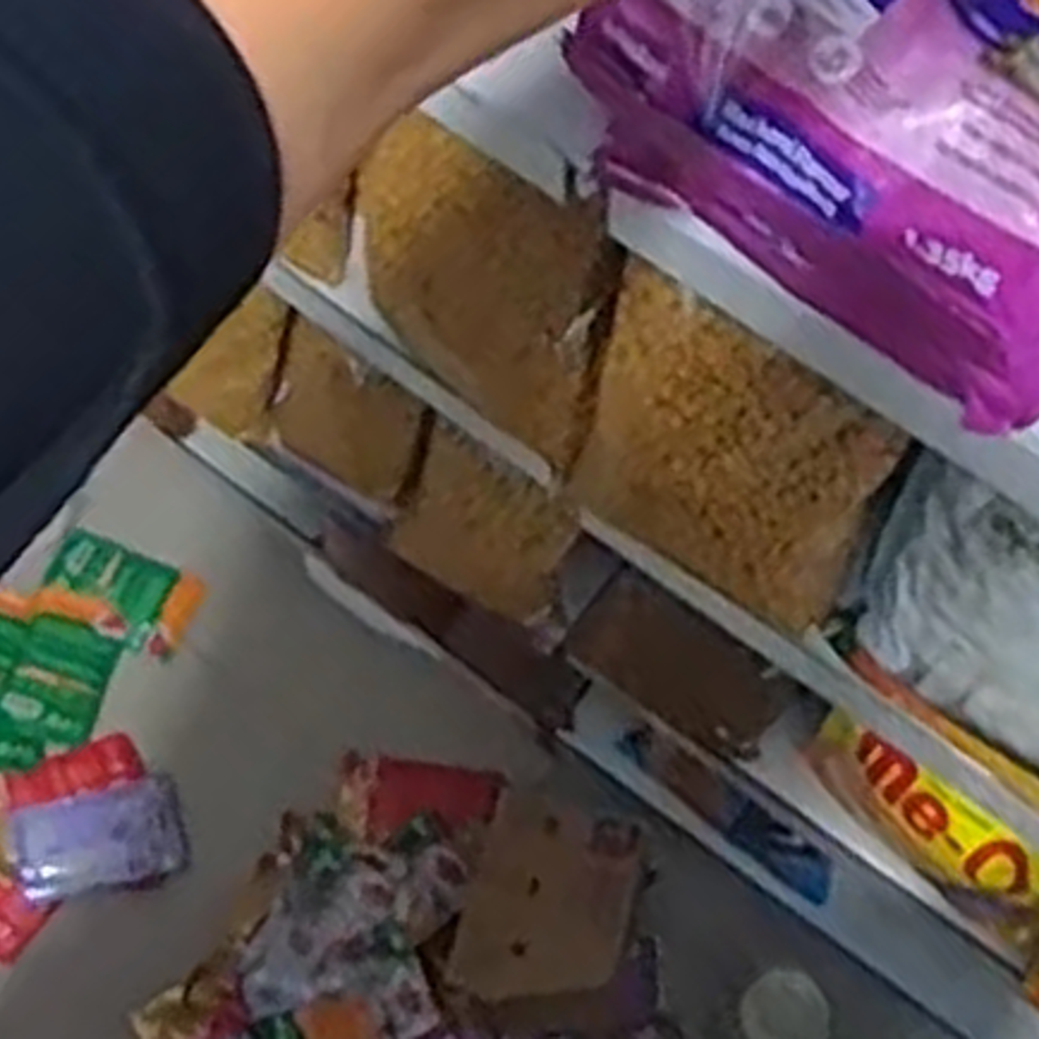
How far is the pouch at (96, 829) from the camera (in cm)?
149.2
